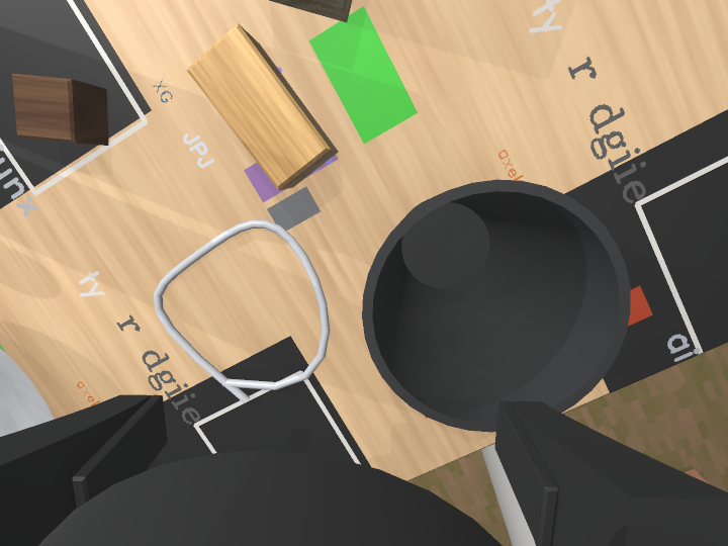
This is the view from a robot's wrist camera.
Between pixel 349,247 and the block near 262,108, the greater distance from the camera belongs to pixel 349,247.
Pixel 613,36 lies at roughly 209 mm from the camera.
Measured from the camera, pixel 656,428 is 1228 mm away.
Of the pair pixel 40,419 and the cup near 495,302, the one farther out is pixel 40,419.
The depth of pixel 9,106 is 232 mm.
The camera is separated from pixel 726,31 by 206 mm.
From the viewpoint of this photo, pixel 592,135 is 219 mm away.
